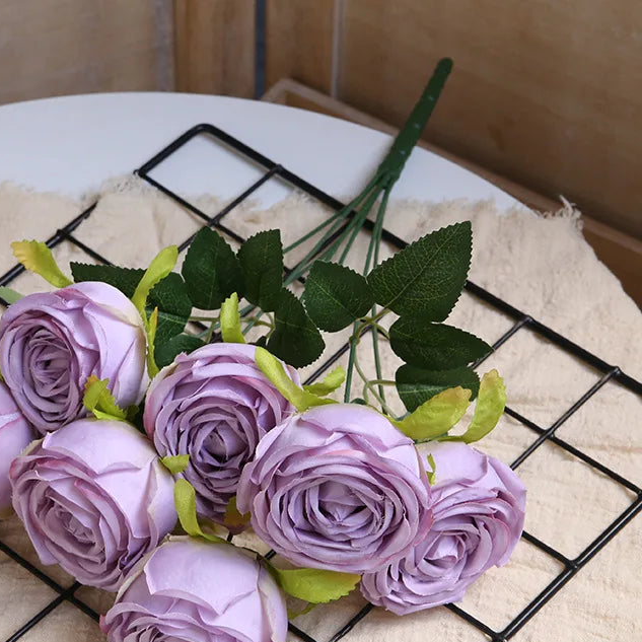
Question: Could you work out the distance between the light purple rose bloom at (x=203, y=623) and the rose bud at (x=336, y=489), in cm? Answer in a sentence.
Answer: The light purple rose bloom at (x=203, y=623) and the rose bud at (x=336, y=489) are 6.1 centimetres apart.

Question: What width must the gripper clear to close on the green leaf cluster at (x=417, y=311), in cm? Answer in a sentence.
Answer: In reality, the green leaf cluster at (x=417, y=311) is 7.0 centimetres wide.

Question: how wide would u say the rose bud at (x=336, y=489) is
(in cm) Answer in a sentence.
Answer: For the rose bud at (x=336, y=489), the width is 5.9 centimetres.

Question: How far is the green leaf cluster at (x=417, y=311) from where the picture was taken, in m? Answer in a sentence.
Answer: From the lens, the green leaf cluster at (x=417, y=311) is about 0.696 metres away.

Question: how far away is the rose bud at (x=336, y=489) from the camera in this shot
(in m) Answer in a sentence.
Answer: In camera coordinates, the rose bud at (x=336, y=489) has a depth of 0.644 metres.

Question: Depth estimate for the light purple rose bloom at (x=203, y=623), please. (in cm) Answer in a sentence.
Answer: From where the picture was taken, the light purple rose bloom at (x=203, y=623) is about 65.3 centimetres away.

